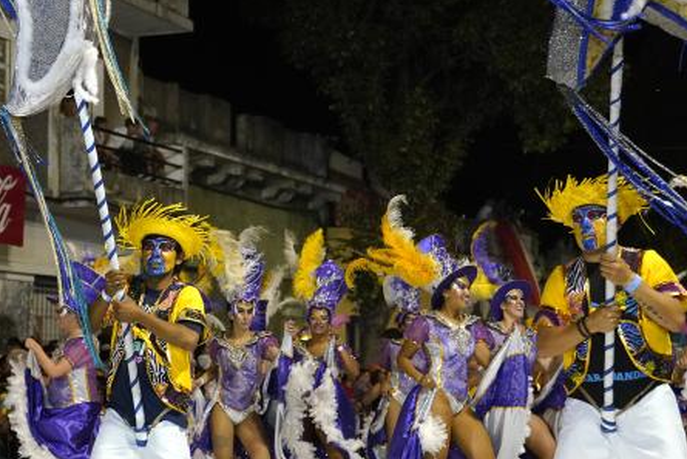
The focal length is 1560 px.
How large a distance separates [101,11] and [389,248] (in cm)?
376

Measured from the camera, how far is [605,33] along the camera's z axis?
739 cm

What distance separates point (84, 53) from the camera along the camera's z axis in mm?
7916

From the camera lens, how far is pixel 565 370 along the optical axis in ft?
26.5

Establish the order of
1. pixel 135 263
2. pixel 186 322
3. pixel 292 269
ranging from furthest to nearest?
pixel 292 269
pixel 135 263
pixel 186 322

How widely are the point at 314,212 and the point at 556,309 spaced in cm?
2387

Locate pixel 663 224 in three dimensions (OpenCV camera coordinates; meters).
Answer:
(6.55, -0.09, 32.72)

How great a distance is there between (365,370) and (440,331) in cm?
607

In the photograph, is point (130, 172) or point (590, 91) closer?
point (130, 172)

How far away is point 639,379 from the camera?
7361 millimetres

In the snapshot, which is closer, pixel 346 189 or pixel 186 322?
pixel 186 322

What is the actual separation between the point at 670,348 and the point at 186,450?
8.18ft

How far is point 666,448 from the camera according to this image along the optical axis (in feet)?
23.7

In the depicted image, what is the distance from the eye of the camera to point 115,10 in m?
23.1

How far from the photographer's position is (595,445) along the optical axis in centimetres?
736

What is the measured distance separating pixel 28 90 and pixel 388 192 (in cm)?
2094

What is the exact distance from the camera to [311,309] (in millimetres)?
12734

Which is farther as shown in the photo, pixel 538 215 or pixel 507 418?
pixel 538 215

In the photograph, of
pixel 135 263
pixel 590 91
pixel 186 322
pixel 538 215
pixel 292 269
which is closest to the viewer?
pixel 186 322

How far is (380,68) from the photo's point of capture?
28.0 m

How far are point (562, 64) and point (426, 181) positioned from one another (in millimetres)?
20252

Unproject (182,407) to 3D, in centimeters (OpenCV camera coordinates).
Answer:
(-83, 92, 806)

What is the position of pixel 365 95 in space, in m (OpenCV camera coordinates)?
(0.38, -2.41, 28.16)
